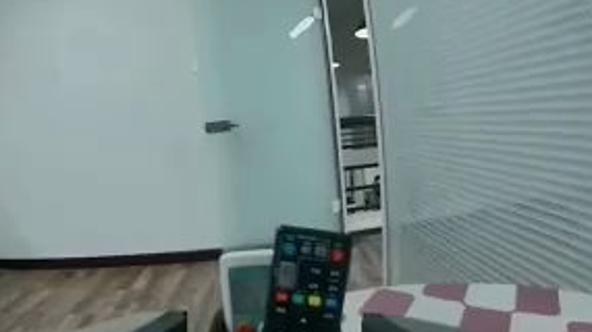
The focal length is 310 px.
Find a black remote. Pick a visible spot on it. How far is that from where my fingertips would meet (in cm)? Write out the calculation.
Where the fingertips would meet: pixel (252, 314), depth ≈ 10.7 cm
Black remote: pixel (308, 277), depth ≈ 18.1 cm
Ahead = object depth - fingertip depth = 18.1 - 10.7 = 7.4 cm
Right of the fingertips ≈ 2.9 cm
Down from the fingertips ≈ 1.3 cm
Total distance = √(ahead² + right² + down²) = √(7.4² + 2.9² + 1.3²) = 8.1 cm
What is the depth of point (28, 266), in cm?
229.8
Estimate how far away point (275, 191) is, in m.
2.274
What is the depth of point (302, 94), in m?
2.195
